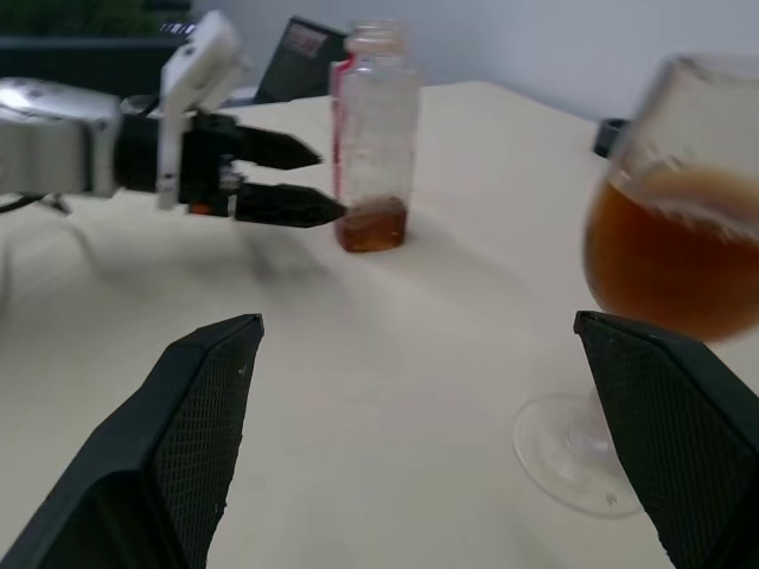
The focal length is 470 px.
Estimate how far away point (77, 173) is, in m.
0.278
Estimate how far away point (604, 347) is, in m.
0.093
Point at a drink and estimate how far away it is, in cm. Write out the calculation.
Pixel: (372, 225)
Endpoints: (337, 233), (406, 219)
Span in the image = √((406 - 337)² + (233 - 219)²) = 70 px
True span ≈ 5.6 cm
Distance from the camera = focal length × true span / span in the image = 470 × 5.6 / 70 = 37.6 cm
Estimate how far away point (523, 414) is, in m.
0.263
